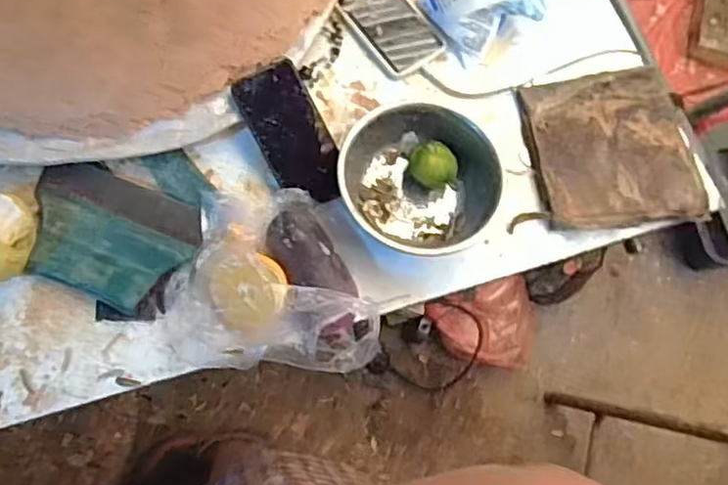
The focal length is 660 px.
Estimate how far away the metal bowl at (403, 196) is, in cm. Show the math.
Edges: (337, 179), (503, 179)
True size ≈ 17.4 cm
Apparent size = 503 − 337 = 166 px
Depth = focal length × true size / apparent size = 660 × 17.4 / 166 = 69.2 cm
